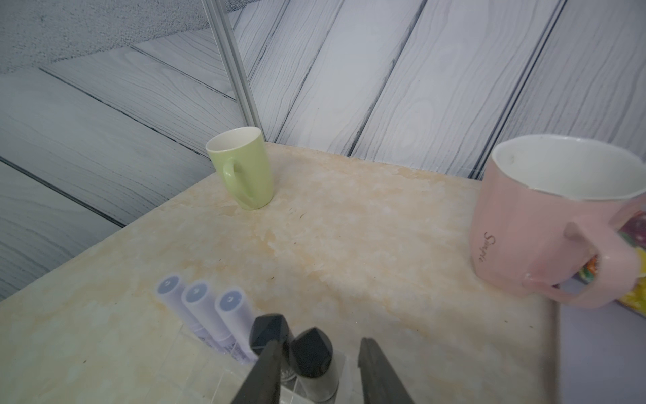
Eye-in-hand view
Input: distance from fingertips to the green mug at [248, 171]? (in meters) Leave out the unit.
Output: 0.260
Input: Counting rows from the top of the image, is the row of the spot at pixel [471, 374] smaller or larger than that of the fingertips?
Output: larger
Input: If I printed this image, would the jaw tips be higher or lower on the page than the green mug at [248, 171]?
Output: lower
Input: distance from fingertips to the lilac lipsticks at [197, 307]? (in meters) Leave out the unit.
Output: 0.073
